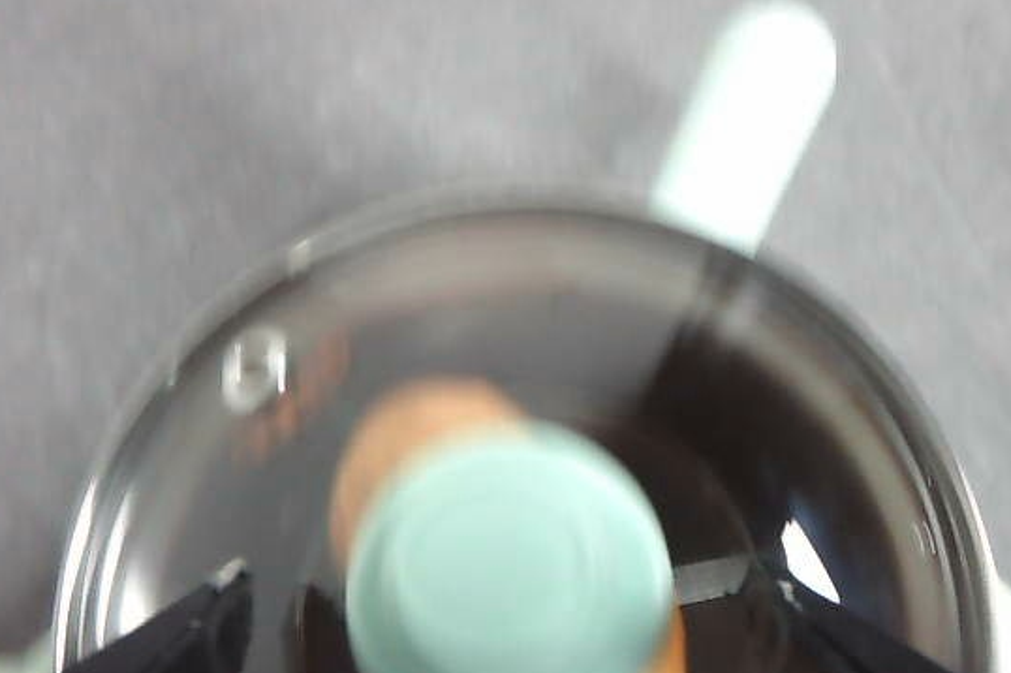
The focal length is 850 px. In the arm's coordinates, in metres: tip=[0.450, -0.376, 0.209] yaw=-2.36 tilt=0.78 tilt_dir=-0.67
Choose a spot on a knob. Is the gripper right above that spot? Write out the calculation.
Knob: pixel (510, 585)
Spot straight below the gripper: (507, 591)
Offset right in the image ≈ 0.001 m
Offset up in the image ≈ -0.001 m
Image right, in the arm's axes = (cos(yaw), sin(yaw)) = (cos(-2.36), sin(-2.36)) = (-0.710, -0.704)
Image up, in the arm's axes = (-sin(yaw), cos(yaw)) = (0.704, -0.710)
Move = offset right × image right + offset up × image up = 0.001 × (-0.710, -0.704) + (-0.001) × (0.704, -0.710) = (-0.001, 0.000) m
Goal = tip + move = (0.450, -0.376) + (-0.001, 0.000) = (0.449, -0.376) m
Distance to move = √((-0.001)² + 0.000²) = 0.001 m
Lined up (within 0.02 m)? 0.001 < 0.02, so yes
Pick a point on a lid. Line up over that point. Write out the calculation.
Lid: pixel (504, 313)
Spot straight below the gripper: (507, 591)
Offset right in the image ≈ -0.004 m
Offset up in the image ≈ 0.064 m
Image right, in the arm's axes = (cos(yaw), sin(yaw)) = (cos(-2.36), sin(-2.36)) = (-0.710, -0.704)
Image up, in the arm's axes = (-sin(yaw), cos(yaw)) = (0.704, -0.710)
Move = offset right × image right + offset up × image up = -0.004 × (-0.710, -0.704) + 0.064 × (0.704, -0.710) = (0.048, -0.043) m
Goal = tip + move = (0.450, -0.376) + (0.048, -0.043) = (0.498, -0.419) m
Distance to move = √(0.048² + (-0.043)²) = 0.064 m
Lined up already (within 0.02 m)? 0.064 ≥ 0.02, so no
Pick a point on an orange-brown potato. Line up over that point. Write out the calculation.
Orange-brown potato: pixel (421, 427)
Spot straight below the gripper: (507, 591)
Offset right in the image ≈ -0.021 m
Offset up in the image ≈ 0.039 m
Image right, in the arm's axes = (cos(yaw), sin(yaw)) = (cos(-2.36), sin(-2.36)) = (-0.710, -0.704)
Image up, in the arm's axes = (-sin(yaw), cos(yaw)) = (0.704, -0.710)
Move = offset right × image right + offset up × image up = -0.021 × (-0.710, -0.704) + 0.039 × (0.704, -0.710) = (0.042, -0.013) m
Goal = tip + move = (0.450, -0.376) + (0.042, -0.013) = (0.492, -0.389) m
Distance to move = √(0.042² + (-0.013)²) = 0.044 m
Lined up already (within 0.02 m)? 0.044 ≥ 0.02, so no
